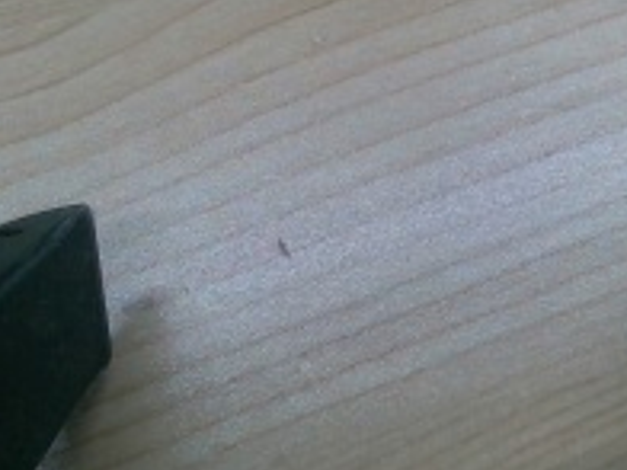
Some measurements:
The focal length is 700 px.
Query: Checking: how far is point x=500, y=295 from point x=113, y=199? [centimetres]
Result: 6.3 cm
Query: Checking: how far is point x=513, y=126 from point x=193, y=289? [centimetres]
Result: 5.8 cm
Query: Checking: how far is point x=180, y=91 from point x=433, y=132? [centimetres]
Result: 4.5 cm
